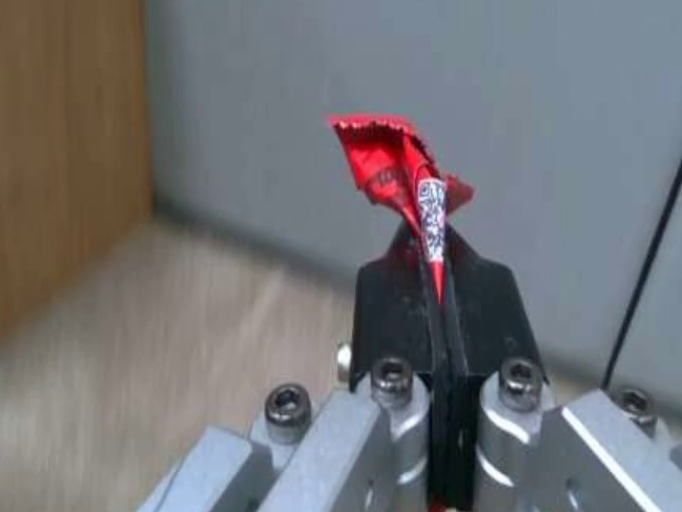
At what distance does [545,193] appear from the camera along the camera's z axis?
48.2 centimetres

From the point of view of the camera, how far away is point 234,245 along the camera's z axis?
2.133 ft

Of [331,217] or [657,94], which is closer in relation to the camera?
[657,94]

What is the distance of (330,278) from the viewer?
0.616 m

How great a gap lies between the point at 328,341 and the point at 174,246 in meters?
0.223

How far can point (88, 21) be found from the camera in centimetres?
50.6

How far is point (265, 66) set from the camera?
0.543 meters

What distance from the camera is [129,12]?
55.3 cm

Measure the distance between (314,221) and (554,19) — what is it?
299 mm

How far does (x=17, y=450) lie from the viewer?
0.428 metres

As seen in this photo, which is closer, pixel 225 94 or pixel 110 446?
pixel 110 446

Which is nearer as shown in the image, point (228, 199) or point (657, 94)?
point (657, 94)

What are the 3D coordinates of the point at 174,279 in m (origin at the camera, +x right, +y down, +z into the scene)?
(-0.191, 0.020, 0.609)

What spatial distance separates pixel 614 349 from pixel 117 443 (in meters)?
0.483

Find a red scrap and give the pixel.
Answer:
[396,172]

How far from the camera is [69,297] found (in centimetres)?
56.0

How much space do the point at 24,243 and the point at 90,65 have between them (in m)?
0.143

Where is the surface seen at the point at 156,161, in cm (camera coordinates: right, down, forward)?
(-22.5, -8.7, 64.3)
